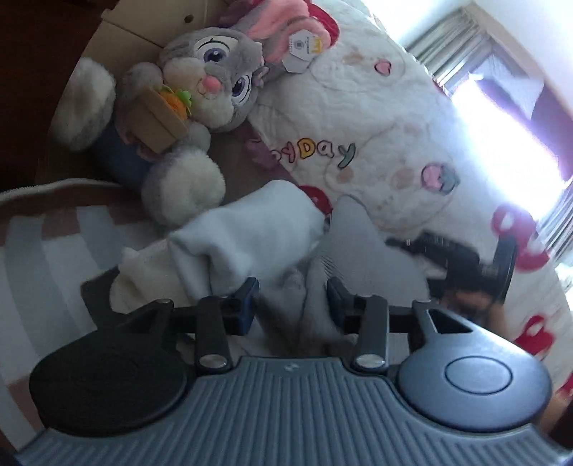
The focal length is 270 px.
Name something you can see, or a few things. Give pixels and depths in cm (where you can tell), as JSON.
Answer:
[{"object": "striped sheet", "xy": [54, 243]}, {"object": "white garment", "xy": [247, 233]}, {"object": "grey waffle-knit garment", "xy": [353, 233]}, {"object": "grey plush rabbit", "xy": [200, 89], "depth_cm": 33.7}]

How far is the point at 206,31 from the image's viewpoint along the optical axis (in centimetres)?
35.2

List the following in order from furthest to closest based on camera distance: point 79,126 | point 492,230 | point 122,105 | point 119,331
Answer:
point 492,230, point 122,105, point 79,126, point 119,331

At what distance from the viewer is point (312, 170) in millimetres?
481

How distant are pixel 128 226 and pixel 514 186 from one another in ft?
2.400

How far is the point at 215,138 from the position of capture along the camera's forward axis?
1.700 ft

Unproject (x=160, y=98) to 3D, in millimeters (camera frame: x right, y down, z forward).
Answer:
(-165, -161, 287)

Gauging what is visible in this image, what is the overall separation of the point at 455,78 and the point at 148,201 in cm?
264.2

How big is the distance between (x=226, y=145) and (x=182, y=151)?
189 mm

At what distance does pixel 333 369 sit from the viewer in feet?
0.201

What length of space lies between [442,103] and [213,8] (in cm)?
48.2

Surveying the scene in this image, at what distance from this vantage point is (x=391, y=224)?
18.05 inches

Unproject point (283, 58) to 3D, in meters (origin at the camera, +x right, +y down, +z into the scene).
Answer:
(-0.013, -0.312, 0.435)

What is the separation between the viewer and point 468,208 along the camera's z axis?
425 mm

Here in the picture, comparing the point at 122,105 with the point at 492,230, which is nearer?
the point at 122,105

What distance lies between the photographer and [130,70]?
29.8 centimetres

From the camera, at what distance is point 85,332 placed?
0.667 feet

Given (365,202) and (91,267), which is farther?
(365,202)
